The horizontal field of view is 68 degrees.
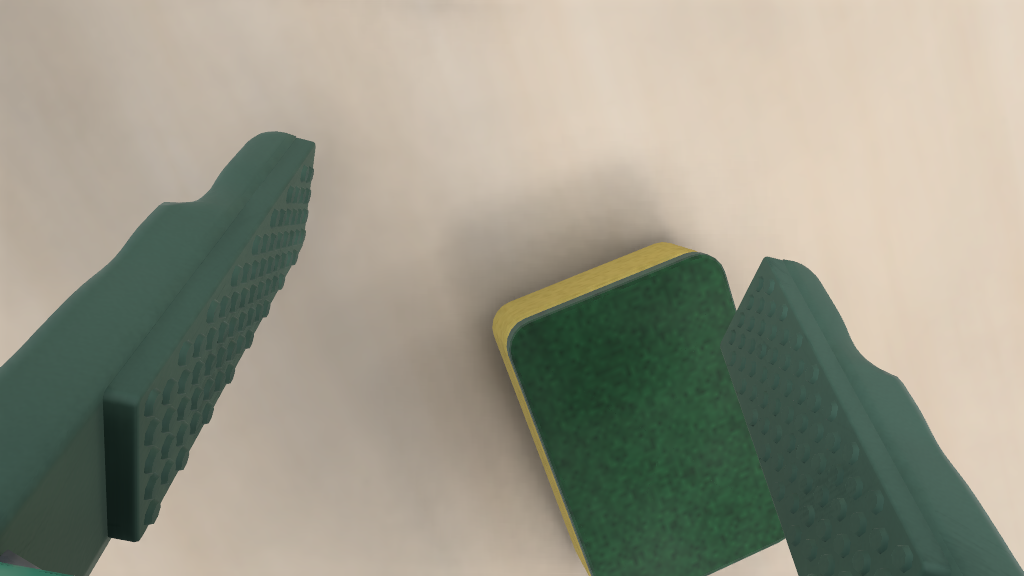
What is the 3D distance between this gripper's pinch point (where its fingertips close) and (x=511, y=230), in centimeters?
8.4

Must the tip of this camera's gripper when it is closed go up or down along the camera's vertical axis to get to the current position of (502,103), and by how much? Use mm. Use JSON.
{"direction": "up", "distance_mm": 45}

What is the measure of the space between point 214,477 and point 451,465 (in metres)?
0.071

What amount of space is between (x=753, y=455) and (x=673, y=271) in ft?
0.203

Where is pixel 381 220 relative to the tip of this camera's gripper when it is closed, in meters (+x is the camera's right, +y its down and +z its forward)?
(-0.042, -0.011, 0.075)

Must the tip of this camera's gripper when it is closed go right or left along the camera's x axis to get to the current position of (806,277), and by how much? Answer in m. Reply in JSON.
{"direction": "right", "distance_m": 0.049}

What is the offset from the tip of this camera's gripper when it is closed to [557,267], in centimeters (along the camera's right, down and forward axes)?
(1.0, 0.3, 8.8)

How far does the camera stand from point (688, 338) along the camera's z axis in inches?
8.33

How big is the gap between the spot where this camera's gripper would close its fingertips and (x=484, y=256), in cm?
8.4

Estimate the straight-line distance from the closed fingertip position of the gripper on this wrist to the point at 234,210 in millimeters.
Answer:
59

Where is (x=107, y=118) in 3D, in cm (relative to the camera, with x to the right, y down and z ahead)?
(-10.8, -4.5, 20.2)

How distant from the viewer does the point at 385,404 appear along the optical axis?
0.231 metres

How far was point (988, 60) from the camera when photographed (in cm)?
25.0

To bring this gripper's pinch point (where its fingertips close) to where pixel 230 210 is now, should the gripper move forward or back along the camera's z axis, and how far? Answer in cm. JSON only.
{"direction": "back", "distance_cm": 4.1}

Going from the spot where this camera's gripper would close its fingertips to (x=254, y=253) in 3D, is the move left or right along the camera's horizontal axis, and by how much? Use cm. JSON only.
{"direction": "left", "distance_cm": 4.0}

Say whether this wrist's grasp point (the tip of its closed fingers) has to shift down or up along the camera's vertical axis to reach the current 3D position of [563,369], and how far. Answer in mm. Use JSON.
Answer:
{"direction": "down", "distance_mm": 31}

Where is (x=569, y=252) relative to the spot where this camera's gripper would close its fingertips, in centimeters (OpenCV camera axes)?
(1.4, -0.2, 8.8)

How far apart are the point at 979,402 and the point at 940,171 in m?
0.087

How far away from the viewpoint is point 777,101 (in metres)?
0.238

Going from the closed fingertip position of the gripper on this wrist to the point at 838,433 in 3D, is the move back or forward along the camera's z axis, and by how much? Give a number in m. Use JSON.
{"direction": "back", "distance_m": 0.041}
